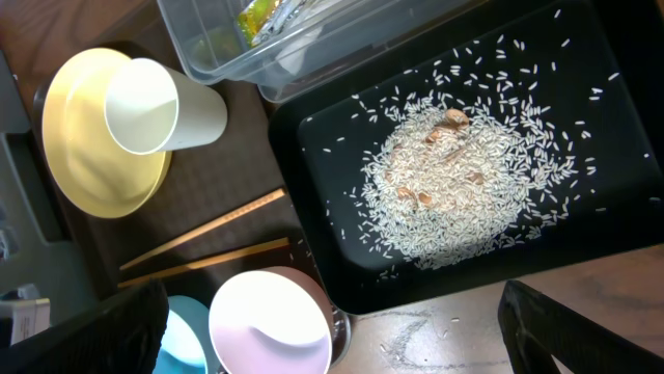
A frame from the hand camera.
| gripper lateral delta to the white bowl located at (271, 310) | Left: 59 mm. |
| the black tray located at (624, 117) sideways distance from gripper | Right: 210 mm. |
| fingertips to the black tray located at (624, 117) along approach axis | 167 mm. |
| fingertip-to-yellow plate located at (109, 180) distance | 395 mm. |
| forward reach from the jaw tips to the white bowl located at (271, 310) | 184 mm. |
